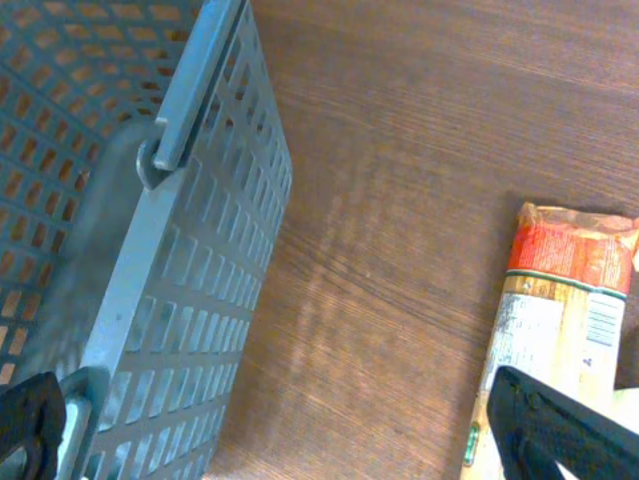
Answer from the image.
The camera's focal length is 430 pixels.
<question>Which side should I shove the grey perforated basket at (x=40, y=267) from, left or right, so it slides out of the frame across the closer side edge?</question>
<answer>Right</answer>
<question>For a person standing where the camera is and facing the same way, which hand, left or right, is farther from the grey perforated basket at (x=40, y=267)?</question>
<answer>Right</answer>
